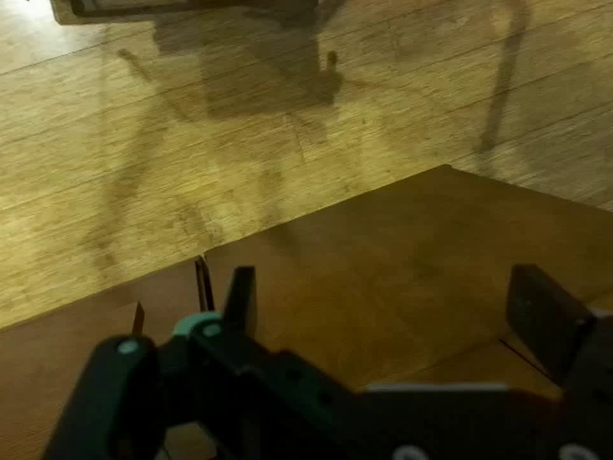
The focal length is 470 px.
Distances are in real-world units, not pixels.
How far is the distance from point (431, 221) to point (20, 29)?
982 mm

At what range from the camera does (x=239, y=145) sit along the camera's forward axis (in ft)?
3.917

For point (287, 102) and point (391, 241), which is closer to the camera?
point (391, 241)

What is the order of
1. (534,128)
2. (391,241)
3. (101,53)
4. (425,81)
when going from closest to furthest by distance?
(391,241) → (101,53) → (425,81) → (534,128)

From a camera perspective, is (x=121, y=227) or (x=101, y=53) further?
(x=121, y=227)

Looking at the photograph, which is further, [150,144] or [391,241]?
[150,144]

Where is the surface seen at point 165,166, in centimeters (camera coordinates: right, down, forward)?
(-35.3, -15.8, 115.9)

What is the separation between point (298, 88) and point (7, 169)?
0.718 meters

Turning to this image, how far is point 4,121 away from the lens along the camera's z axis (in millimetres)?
1043

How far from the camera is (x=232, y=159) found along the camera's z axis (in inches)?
47.19

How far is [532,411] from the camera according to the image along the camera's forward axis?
9.1cm

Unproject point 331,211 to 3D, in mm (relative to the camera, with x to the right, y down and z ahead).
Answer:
(64, -48, 1243)

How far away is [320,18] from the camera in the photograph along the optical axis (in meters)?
1.161

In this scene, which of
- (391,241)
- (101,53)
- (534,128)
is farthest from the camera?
(534,128)

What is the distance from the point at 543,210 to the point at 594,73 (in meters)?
0.735

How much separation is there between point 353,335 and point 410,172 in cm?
74.8

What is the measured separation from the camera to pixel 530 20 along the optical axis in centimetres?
129.3

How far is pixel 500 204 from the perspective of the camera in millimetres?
988

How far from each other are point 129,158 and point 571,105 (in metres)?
1.246

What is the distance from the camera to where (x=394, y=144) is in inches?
51.16

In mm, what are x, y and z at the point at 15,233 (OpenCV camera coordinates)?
(-702, 8, 1110)

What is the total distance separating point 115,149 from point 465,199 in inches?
32.72

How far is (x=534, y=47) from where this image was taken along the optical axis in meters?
1.319
